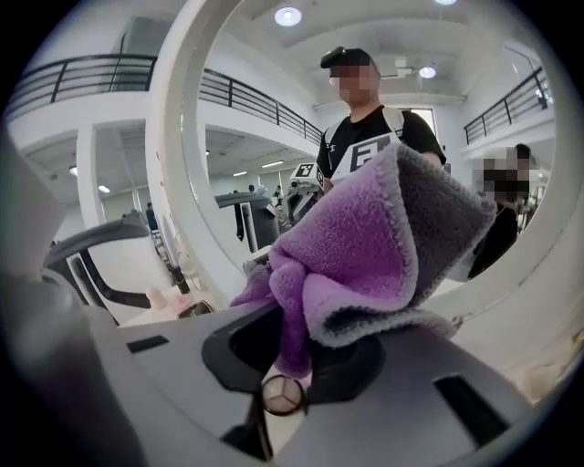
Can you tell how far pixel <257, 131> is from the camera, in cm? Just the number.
273.8
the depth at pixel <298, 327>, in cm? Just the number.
9.1
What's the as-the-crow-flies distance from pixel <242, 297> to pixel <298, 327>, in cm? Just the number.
5.6
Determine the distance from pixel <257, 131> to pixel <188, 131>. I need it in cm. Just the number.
340.8
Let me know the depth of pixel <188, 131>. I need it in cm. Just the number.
17.7
